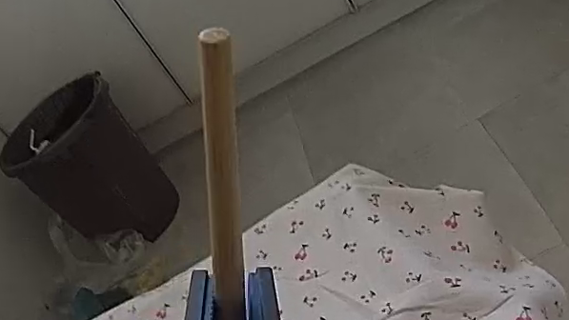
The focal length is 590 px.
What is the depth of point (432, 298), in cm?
41.8
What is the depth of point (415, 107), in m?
1.018
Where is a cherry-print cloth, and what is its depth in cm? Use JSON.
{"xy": [440, 318], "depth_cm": 40.7}
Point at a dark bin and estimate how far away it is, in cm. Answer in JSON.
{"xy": [91, 168], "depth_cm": 102.0}
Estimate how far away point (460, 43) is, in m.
1.075
